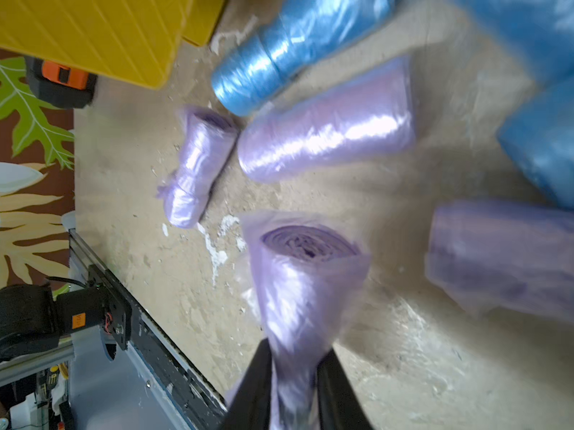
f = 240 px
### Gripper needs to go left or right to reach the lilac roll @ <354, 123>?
Right

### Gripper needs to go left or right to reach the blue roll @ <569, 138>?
Right

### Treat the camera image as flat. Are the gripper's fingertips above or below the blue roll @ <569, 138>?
Below

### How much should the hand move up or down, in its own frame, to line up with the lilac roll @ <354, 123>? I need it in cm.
7.3 centimetres up

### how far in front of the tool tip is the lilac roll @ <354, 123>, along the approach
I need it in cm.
5.6 centimetres

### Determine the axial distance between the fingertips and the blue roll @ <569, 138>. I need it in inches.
0.3 inches

